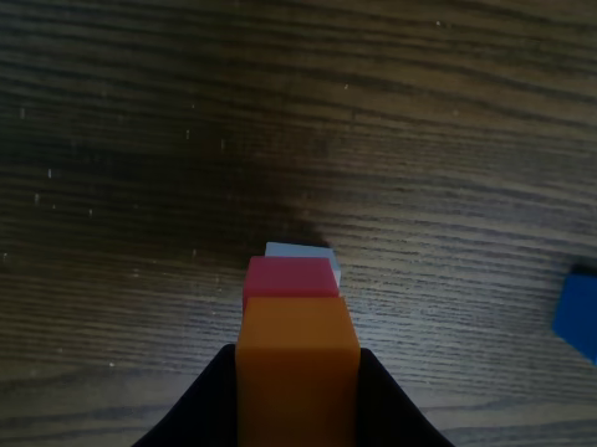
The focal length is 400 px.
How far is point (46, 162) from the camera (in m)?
0.15
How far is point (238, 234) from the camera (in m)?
0.16
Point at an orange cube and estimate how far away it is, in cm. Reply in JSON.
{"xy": [300, 371], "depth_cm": 8.1}
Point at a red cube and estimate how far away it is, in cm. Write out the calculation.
Pixel: (291, 278)
Endpoints: (244, 284), (333, 271)
Span in pixels = √((333 - 244)² + (284 - 271)²) = 90 px
Physical span ≈ 2.6 cm
Depth = focal length · physical span / span in pixels = 400 · 2.6 / 90 = 11.6 cm
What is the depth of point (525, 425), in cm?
17.9
